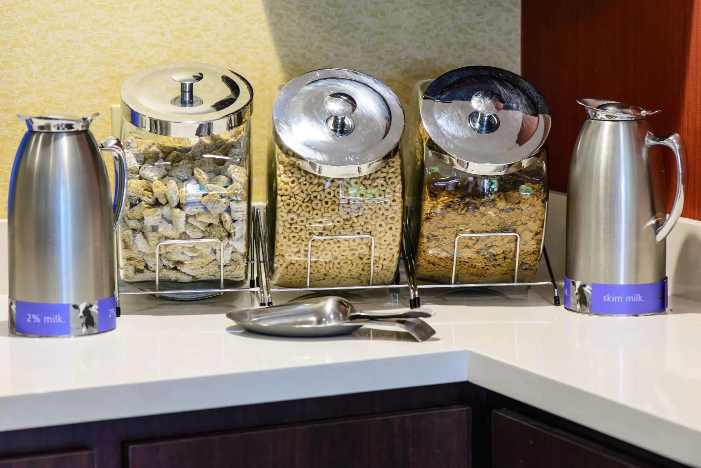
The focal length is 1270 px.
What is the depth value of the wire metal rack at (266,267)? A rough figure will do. 6 ft
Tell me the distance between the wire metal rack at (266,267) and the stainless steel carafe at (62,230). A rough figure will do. 1 ft
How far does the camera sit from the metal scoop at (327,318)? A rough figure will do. 5 ft
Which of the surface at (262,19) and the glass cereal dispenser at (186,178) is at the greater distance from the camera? the surface at (262,19)
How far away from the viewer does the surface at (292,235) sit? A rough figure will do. 5 ft
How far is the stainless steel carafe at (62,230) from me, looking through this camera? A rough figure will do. 5 ft
